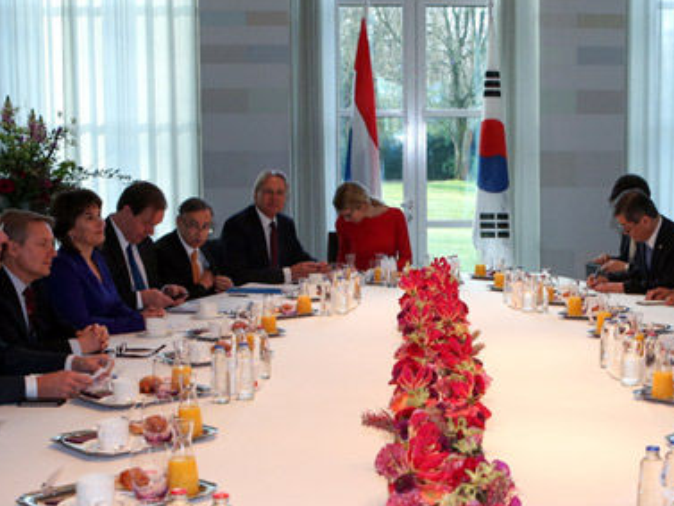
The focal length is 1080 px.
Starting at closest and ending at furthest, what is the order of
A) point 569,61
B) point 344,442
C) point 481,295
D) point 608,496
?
1. point 608,496
2. point 344,442
3. point 481,295
4. point 569,61

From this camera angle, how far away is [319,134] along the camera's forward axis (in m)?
8.80

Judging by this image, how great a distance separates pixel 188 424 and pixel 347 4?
23.3 feet

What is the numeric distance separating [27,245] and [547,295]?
95.5 inches

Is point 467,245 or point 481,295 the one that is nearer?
point 481,295

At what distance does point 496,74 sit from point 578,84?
0.68 metres

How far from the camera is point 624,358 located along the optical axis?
3401 millimetres

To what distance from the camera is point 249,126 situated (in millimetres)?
8635

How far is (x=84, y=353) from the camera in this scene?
4.06 m

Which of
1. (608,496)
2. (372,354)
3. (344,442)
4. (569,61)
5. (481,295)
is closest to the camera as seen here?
(608,496)

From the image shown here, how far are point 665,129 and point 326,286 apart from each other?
15.3 ft

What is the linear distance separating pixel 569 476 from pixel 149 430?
100 cm

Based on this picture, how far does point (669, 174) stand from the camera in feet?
28.6

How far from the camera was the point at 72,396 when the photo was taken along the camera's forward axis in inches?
129

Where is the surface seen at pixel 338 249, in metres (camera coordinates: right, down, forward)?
(0.01, -0.02, 7.12)

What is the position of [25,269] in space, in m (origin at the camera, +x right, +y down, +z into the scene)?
(-1.15, 0.06, 4.09)

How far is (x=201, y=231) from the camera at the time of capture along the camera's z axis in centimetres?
608

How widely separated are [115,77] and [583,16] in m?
3.79

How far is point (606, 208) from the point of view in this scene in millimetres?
8663

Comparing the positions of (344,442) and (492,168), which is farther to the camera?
(492,168)

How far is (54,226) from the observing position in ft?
15.8

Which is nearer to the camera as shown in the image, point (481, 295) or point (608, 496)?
point (608, 496)

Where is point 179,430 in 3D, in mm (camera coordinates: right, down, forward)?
(-336, 380, 2352)
